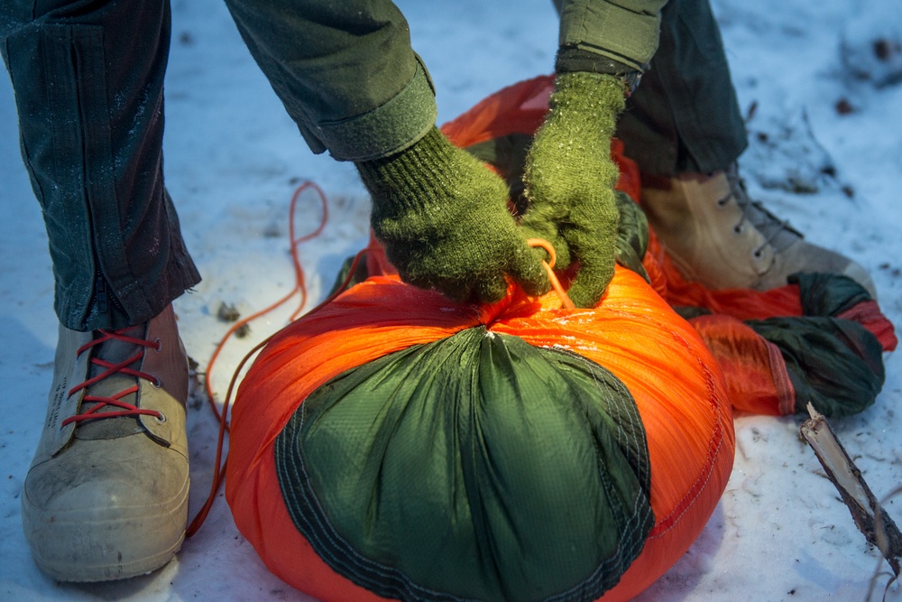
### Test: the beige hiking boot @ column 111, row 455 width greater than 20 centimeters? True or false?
False

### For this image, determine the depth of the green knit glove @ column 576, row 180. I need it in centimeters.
86.5 centimeters

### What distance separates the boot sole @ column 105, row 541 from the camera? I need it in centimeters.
82.5 centimeters

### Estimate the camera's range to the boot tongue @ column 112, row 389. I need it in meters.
0.921 meters

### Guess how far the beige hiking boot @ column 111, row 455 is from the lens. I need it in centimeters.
86.6 centimeters

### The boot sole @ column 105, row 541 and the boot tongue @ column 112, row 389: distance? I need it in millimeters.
141 millimeters

